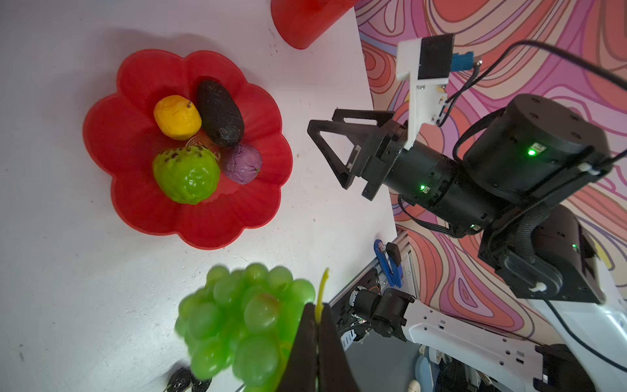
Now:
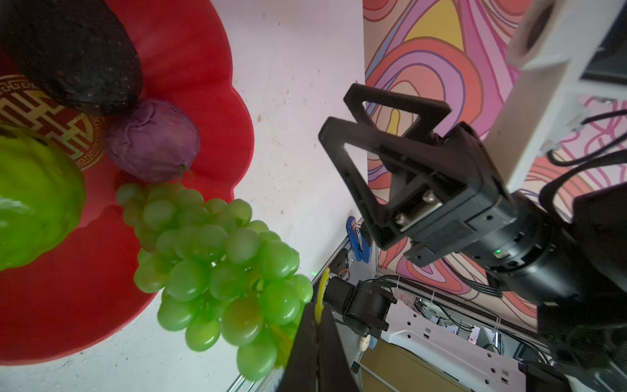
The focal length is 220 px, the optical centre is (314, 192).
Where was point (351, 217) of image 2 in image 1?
[377, 240]
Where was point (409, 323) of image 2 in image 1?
[425, 318]
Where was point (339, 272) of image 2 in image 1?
[369, 287]
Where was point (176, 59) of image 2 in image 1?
[256, 124]
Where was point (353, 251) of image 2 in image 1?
[384, 274]
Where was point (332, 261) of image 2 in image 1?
[362, 277]
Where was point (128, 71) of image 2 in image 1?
[240, 127]
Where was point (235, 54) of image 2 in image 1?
[284, 121]
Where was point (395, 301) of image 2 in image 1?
[412, 300]
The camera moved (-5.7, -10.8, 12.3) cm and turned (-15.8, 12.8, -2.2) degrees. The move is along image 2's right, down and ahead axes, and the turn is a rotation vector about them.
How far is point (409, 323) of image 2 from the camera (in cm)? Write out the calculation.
Same point in image 1: (425, 318)
Lens distortion: small, but non-square pixels can throw off triangulation
Depth by eye ≈ 38.0 cm
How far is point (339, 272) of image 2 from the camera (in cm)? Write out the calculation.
Same point in image 1: (369, 287)
Lens distortion: small, but non-square pixels can throw off triangulation
Depth by eye ≈ 53.7 cm
